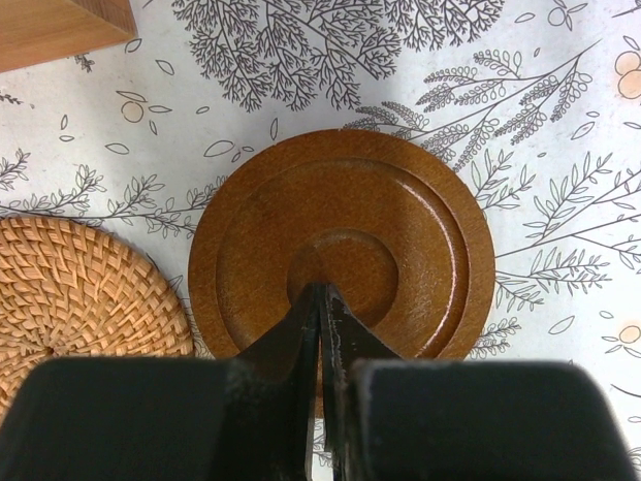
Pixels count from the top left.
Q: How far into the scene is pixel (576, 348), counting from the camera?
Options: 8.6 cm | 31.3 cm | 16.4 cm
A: 16.4 cm
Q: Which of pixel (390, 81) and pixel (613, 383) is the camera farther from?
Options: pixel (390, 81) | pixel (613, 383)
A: pixel (613, 383)
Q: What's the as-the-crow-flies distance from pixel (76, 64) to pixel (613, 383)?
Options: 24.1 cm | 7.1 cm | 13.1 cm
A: 24.1 cm
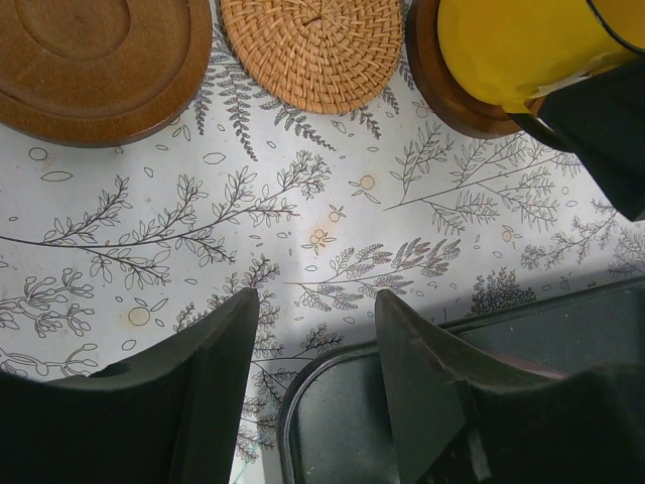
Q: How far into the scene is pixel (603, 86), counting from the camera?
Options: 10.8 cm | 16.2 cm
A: 16.2 cm
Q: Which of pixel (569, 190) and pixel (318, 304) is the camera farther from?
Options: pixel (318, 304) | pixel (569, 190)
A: pixel (569, 190)
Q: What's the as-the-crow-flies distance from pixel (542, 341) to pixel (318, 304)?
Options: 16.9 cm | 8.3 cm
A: 16.9 cm
